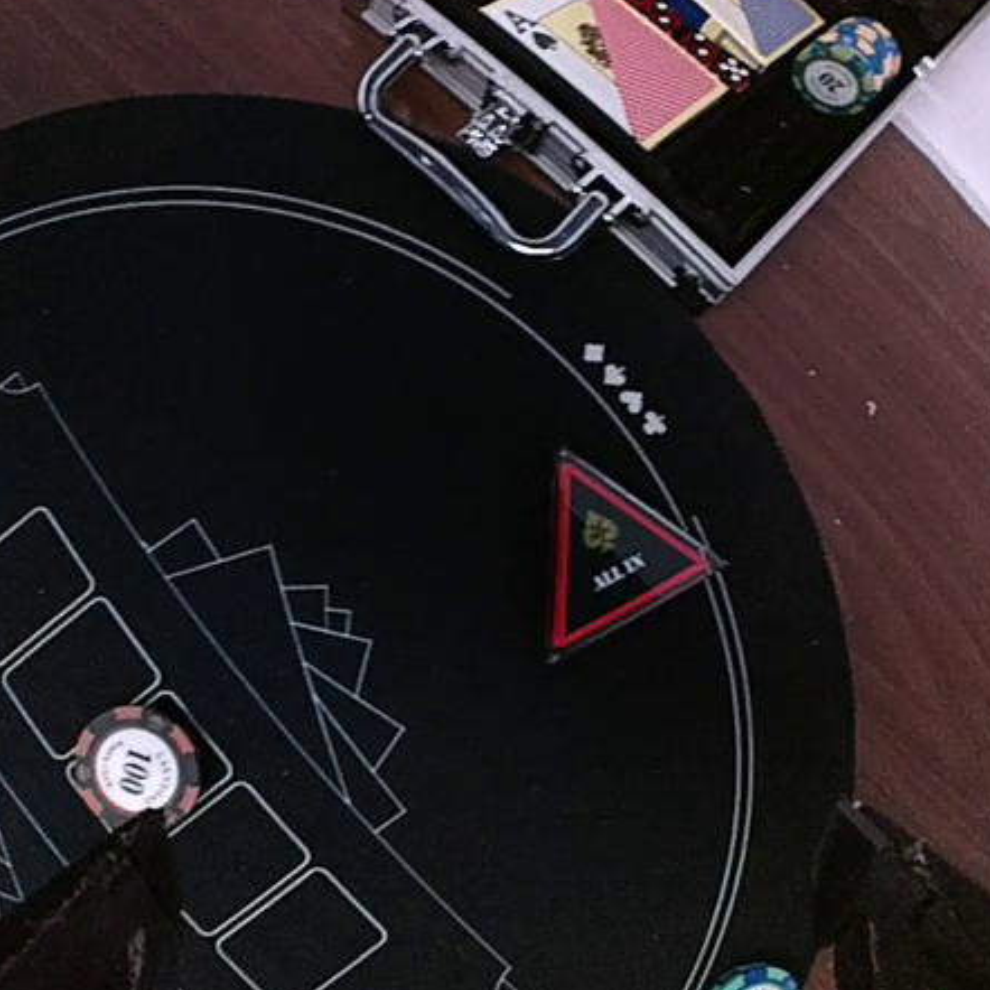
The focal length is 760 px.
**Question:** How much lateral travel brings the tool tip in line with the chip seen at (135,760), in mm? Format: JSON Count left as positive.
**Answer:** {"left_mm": 109}

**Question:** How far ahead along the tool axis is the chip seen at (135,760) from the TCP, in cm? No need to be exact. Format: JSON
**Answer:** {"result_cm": 8}

